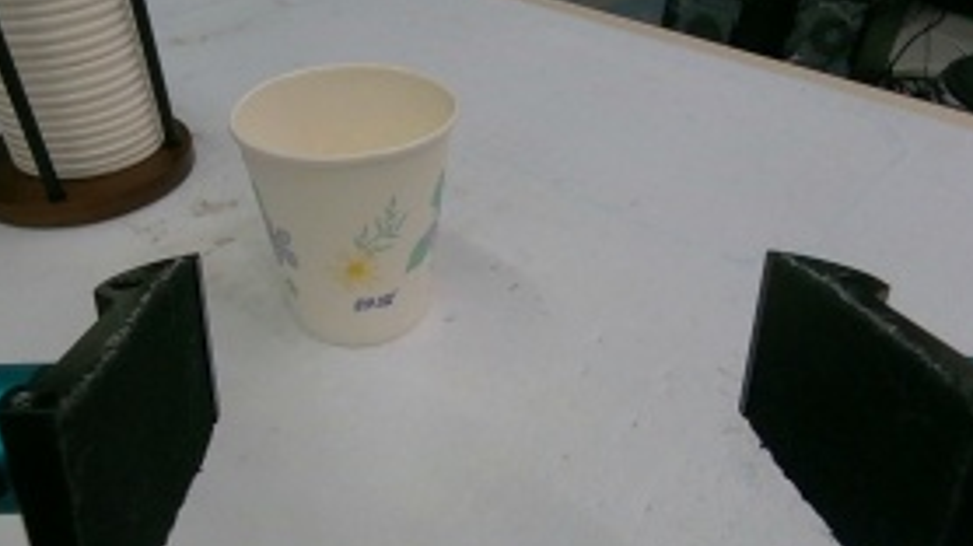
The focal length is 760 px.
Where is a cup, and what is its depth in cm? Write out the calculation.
Location: (341, 127)
Edge pixels: (313, 333), (351, 63)
Apparent span = √((351 - 313)² + (333 - 63)²) = 273 px
Physical span ≈ 9.6 cm
Depth = focal length × physical span / apparent span = 760 × 9.6 / 273 = 26.7 cm
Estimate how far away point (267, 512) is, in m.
0.225
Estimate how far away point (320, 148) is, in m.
0.274
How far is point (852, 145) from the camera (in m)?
0.392
